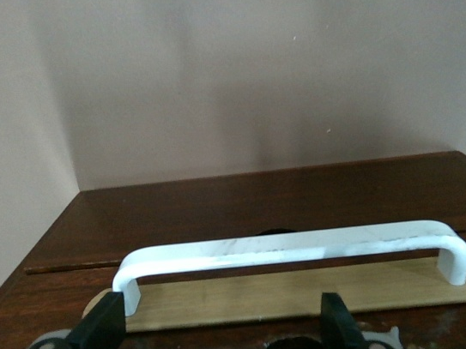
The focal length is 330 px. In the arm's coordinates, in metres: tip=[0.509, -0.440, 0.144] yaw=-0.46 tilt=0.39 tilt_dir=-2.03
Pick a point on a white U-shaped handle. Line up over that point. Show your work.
White U-shaped handle: at (292, 249)
Spot straight below the gripper: (222, 311)
Error right in the image ≈ 0.032 m
Error up in the image ≈ 0.036 m
Image right, in the arm's axes = (cos(yaw), sin(yaw)) = (cos(-0.46), sin(-0.46)) = (0.896, -0.444)
Image up, in the arm's axes = (-sin(yaw), cos(yaw)) = (0.444, 0.896)
Move = error right × image right + error up × image up = 0.032 × (0.896, -0.444) + 0.036 × (0.444, 0.896) = (0.045, 0.018) m
Goal = tip + move = (0.509, -0.440) + (0.045, 0.018) = (0.554, -0.422) m
Distance to move = √(0.045² + 0.018²) = 0.048 m
Lined up before moving (within 0.02 m)? 0.048 ≥ 0.02, so no
